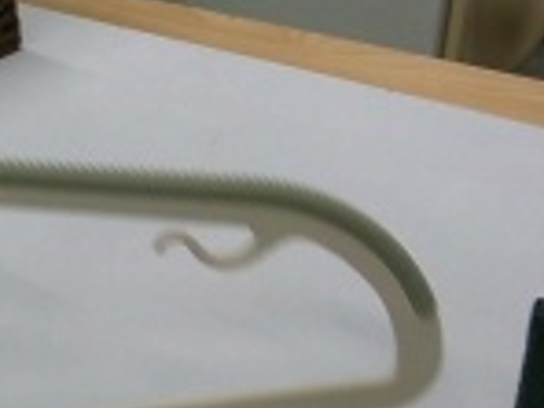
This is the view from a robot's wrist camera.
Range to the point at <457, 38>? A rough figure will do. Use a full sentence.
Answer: From the lens, the point at <457, 38> is about 1556 mm away.
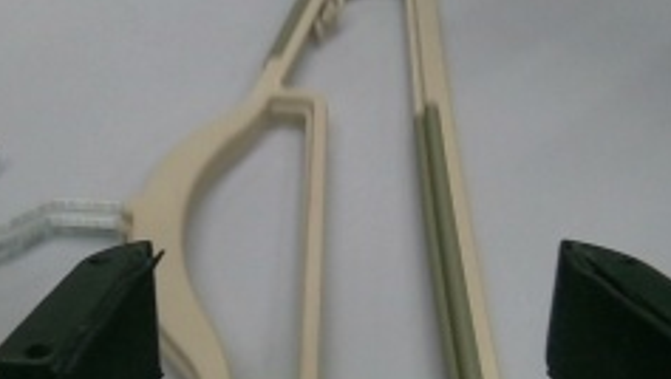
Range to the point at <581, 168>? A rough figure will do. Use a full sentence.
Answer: From the lens, the point at <581, 168> is about 288 mm away.
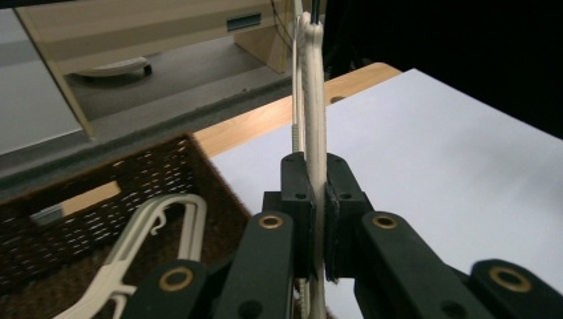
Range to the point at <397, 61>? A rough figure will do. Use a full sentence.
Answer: From the lens, the point at <397, 61> is about 1342 mm away.
